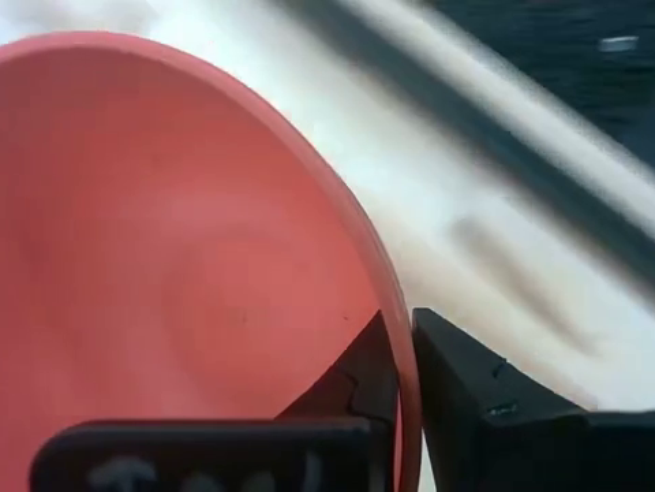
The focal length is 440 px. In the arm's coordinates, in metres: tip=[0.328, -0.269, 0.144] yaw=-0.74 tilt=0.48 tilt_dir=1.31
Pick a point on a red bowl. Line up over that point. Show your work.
Red bowl: pixel (156, 265)
Spot straight below the gripper: (439, 295)
Offset right in the picture ≈ -0.077 m
Offset up in the picture ≈ 0.014 m
Picture right, in the arm's axes = (cos(yaw), sin(yaw)) = (cos(-0.74), sin(-0.74)) = (0.738, -0.674)
Picture up, in the arm's axes = (-sin(yaw), cos(yaw)) = (0.674, 0.738)
Move = offset right * picture right + offset up * picture up = -0.077 * (0.738, -0.674) + 0.014 * (0.674, 0.738) = (-0.047, 0.062) m
New position = tip + move = (0.328, -0.269) + (-0.047, 0.062) = (0.281, -0.207) m
Length of the move = sqrt((-0.047)^2 + 0.062^2) = 0.078 m
Lined up before moving (within 0.02 m)? 0.078 >= 0.02, so no
